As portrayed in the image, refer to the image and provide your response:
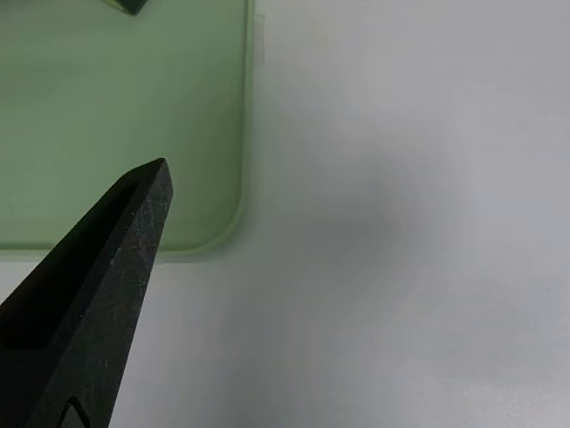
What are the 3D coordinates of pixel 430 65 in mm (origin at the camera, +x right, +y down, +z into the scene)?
(79, -80, 299)

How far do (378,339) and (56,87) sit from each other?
9.15 inches

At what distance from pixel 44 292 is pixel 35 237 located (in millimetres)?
263

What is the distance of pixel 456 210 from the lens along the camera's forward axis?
11.26 inches

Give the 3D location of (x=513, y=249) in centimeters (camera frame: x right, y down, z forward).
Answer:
(11.6, 1.8, 27.8)

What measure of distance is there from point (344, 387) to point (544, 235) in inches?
4.98

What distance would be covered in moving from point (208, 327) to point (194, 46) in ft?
0.515

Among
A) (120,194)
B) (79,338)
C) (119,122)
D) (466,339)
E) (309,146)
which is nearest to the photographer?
(79,338)

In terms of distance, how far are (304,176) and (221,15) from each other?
0.352ft

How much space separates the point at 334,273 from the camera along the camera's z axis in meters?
0.294

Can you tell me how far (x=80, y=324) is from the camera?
0.080 m

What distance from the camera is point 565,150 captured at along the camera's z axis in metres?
0.279

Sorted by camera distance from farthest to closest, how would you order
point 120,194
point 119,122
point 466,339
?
point 119,122
point 466,339
point 120,194

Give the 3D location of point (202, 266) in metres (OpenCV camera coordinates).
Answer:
(-0.043, 0.028, 0.308)

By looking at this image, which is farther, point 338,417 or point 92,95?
point 92,95

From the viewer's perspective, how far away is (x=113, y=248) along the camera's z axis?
0.094m

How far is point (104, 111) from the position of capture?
0.332 m

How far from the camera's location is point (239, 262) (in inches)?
12.00

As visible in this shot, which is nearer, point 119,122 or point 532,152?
point 532,152

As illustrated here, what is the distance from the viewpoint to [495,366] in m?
0.272

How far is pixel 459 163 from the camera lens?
28.9 cm

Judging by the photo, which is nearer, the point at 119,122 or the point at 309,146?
the point at 309,146

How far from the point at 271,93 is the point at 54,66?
131mm
